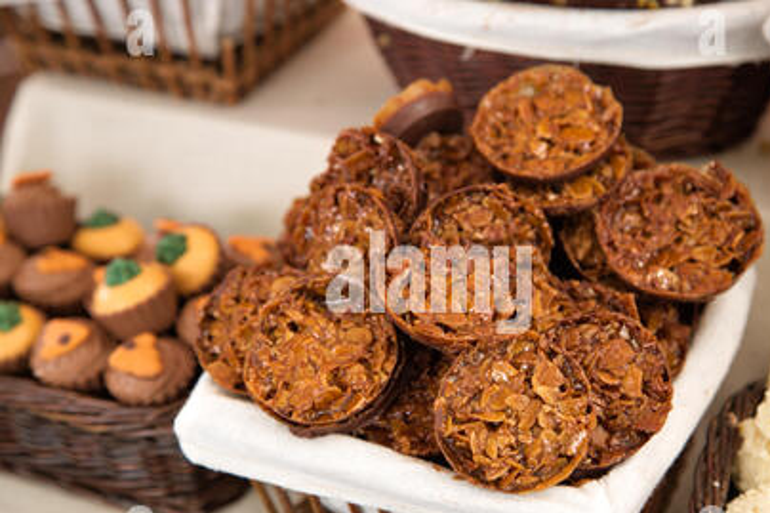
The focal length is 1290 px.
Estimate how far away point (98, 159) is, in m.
0.763
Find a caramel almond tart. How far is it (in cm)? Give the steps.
Location: (475, 300)
Endpoints: (385, 304), (568, 296)
Apparent span = √((568 - 385)² + (304 - 296)²) = 183 px
Actual span ≈ 6.8 cm
Depth = focal length · actual span / apparent span = 1290 · 6.8 / 183 = 47.9 cm
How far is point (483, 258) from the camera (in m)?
0.486
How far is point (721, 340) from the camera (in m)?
0.527
